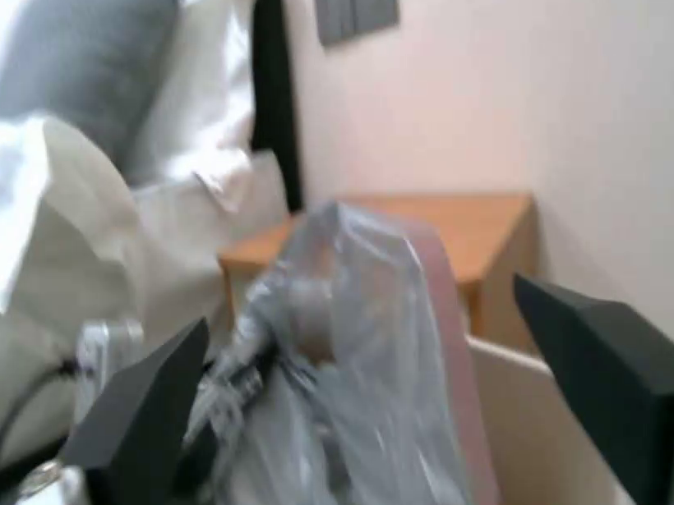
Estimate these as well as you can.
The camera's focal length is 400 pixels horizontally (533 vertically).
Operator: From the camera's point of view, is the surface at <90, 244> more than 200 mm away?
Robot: yes
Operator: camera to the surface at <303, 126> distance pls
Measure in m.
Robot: The camera is 0.874 m from the surface at <303, 126>.
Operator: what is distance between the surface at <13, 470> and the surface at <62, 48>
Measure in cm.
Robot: Approximately 49.0 cm.
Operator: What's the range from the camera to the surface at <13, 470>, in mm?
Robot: 436 mm, roughly.
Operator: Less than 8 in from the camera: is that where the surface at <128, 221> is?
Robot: no
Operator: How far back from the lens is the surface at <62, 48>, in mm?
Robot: About 648 mm.
